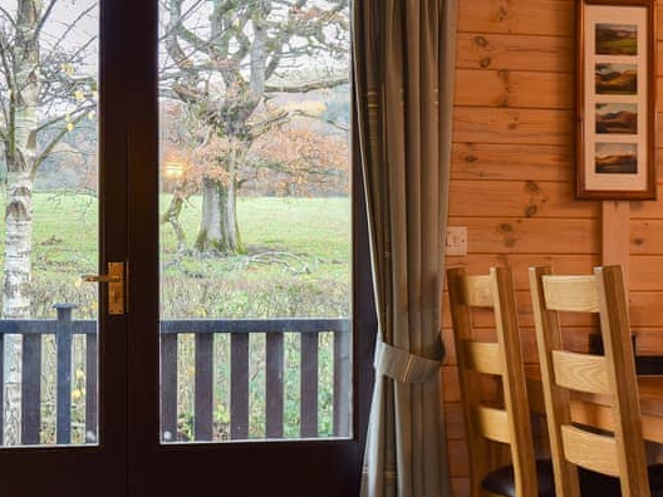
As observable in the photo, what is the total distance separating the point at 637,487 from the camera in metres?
2.26

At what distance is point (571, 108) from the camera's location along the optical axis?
3.42 metres

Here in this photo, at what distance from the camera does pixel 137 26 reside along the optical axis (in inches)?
128

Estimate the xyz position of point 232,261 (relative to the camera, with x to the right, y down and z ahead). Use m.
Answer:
(-0.32, 0.04, 3.34)

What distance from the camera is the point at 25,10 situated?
128 inches

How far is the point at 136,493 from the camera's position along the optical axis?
10.6 ft

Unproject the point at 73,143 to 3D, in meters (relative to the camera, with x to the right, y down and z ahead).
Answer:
(-0.82, -0.34, 3.25)

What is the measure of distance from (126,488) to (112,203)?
91 centimetres

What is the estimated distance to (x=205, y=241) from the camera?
3317mm

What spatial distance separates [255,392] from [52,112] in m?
1.11

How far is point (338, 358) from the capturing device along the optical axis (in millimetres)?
3370

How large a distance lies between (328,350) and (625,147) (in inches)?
47.6

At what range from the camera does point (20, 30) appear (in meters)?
3.24

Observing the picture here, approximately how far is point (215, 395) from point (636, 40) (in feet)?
6.04

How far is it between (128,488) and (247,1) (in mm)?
1624

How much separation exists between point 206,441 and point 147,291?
1.71 feet

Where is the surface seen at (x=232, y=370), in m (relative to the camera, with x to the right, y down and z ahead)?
(-0.32, 0.40, 3.32)

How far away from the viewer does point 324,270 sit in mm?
3380
